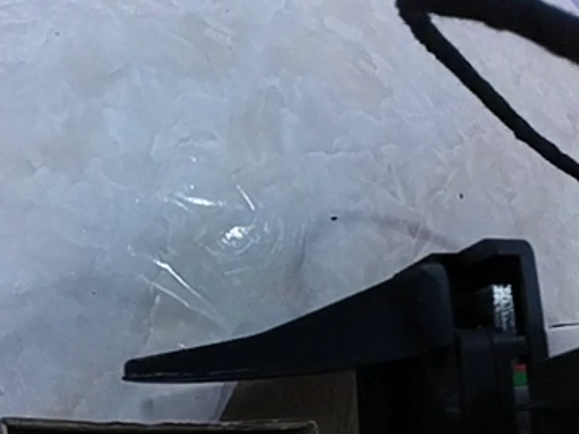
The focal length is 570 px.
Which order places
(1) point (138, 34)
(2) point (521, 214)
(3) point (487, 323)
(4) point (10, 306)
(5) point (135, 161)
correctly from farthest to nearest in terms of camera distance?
1. (2) point (521, 214)
2. (1) point (138, 34)
3. (5) point (135, 161)
4. (4) point (10, 306)
5. (3) point (487, 323)

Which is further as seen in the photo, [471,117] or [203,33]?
[471,117]

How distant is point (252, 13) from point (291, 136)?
79 millimetres

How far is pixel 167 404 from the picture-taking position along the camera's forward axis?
194mm

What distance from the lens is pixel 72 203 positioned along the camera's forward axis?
0.693 feet

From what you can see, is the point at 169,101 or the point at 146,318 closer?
the point at 146,318

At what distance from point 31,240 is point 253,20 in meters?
0.17

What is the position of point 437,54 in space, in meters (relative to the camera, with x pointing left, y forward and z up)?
(-0.094, 0.348, 0.104)

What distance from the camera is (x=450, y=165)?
1.004 ft

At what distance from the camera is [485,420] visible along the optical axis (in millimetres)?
114

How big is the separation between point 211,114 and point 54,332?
121 millimetres

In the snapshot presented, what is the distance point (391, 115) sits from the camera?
30.3 cm

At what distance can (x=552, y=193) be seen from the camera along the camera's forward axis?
336 mm

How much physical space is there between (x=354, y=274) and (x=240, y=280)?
0.05 metres

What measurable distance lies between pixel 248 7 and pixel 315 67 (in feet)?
0.16

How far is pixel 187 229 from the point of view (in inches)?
8.93

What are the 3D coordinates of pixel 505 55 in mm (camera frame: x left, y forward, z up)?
(-156, 384, 117)

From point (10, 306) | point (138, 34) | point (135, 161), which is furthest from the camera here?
point (138, 34)

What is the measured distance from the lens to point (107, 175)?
223 mm

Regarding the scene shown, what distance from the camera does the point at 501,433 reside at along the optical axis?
11.3 centimetres

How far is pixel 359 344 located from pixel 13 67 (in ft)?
0.63

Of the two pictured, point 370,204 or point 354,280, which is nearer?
point 354,280

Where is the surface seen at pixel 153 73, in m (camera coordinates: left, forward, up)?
(0.062, 0.253, 0.066)
